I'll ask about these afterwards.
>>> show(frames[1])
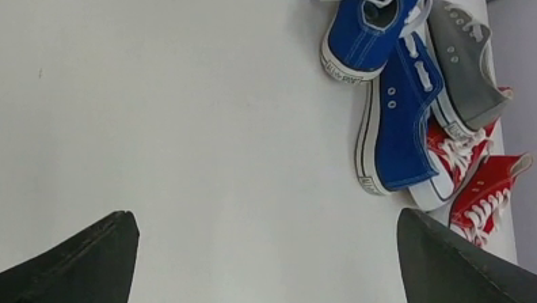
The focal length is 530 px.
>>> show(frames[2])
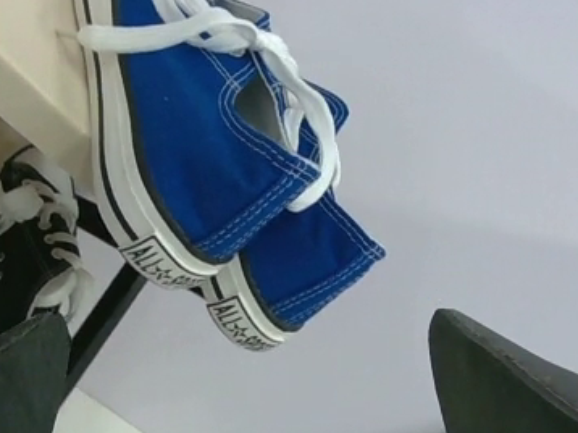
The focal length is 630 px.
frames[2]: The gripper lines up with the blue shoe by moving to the left.
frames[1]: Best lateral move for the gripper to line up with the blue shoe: right.
